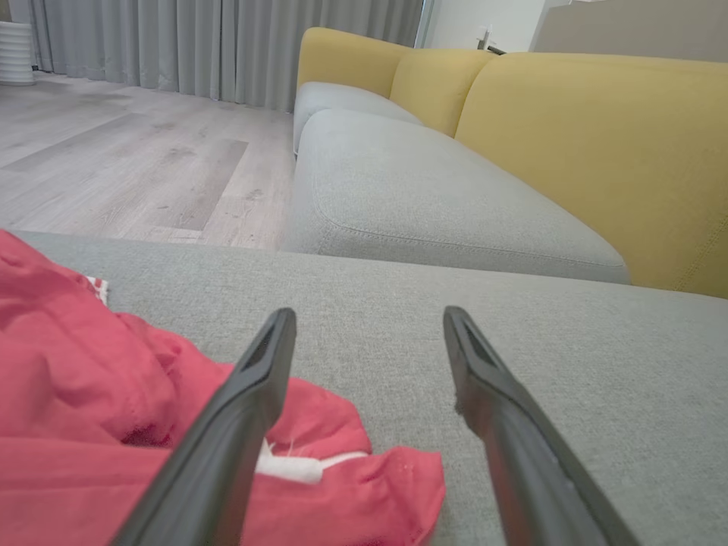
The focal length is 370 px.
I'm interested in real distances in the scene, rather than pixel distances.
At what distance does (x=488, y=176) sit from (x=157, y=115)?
2188 mm

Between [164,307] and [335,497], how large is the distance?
0.163 m

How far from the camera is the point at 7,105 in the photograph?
6.024 ft

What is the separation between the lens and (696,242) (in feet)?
1.928

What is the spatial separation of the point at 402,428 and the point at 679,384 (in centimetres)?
20.7

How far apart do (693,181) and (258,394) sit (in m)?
0.787

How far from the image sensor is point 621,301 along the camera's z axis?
0.357m

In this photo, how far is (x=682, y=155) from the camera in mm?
616

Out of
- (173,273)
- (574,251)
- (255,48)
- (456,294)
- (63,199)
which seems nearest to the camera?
(173,273)

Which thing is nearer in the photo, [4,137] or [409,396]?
[409,396]

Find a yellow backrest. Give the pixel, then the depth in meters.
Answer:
(641, 167), 0.687 meters

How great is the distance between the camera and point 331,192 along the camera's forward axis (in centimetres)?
57.9

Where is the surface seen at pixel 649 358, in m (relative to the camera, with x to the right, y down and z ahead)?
(0.208, 0.062, 0.260)

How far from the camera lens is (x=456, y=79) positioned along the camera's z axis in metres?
1.510

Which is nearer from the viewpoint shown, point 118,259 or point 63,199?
point 118,259

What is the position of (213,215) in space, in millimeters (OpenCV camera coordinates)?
(-484, -184, 1205)

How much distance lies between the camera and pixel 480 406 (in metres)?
0.079

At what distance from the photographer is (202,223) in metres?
1.140
